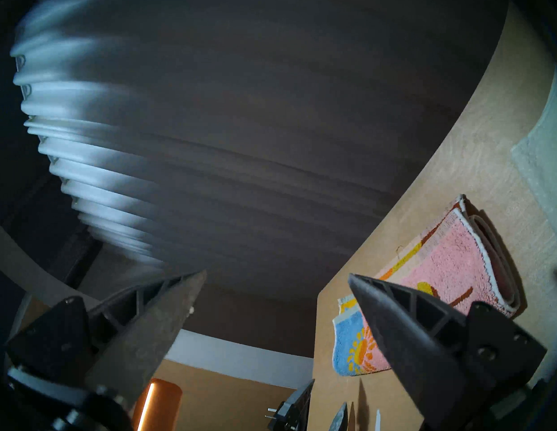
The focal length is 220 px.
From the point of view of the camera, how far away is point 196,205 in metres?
1.37

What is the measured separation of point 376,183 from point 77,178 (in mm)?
2061

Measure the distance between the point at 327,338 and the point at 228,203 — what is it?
939mm

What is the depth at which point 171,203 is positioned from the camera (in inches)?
55.60

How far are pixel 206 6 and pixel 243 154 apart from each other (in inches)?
23.63

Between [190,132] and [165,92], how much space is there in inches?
8.10

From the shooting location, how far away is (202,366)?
129.6 centimetres

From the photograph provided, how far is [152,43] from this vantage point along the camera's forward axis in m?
0.71

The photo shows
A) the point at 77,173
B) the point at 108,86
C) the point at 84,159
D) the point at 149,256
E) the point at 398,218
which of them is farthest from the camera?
the point at 149,256

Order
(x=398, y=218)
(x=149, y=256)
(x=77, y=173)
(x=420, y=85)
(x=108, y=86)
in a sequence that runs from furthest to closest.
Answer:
(x=149, y=256), (x=77, y=173), (x=108, y=86), (x=420, y=85), (x=398, y=218)

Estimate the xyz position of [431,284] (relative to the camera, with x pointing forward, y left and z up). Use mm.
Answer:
(252, -191, -87)

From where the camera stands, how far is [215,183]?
120.4cm

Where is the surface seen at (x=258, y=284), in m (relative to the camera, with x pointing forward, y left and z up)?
(2.063, 0.189, -0.660)

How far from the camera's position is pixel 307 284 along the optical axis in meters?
1.86

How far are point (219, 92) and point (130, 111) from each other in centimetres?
50.9

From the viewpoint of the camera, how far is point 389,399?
275 mm

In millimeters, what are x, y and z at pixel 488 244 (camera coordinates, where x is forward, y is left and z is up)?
(184, -210, -29)

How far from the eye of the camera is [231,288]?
7.394 ft

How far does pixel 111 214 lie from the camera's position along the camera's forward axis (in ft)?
5.59

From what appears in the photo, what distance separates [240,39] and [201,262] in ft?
5.74

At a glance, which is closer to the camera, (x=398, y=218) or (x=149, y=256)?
(x=398, y=218)

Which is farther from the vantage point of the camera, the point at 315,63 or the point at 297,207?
the point at 297,207

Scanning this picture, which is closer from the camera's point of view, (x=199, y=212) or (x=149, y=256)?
(x=199, y=212)
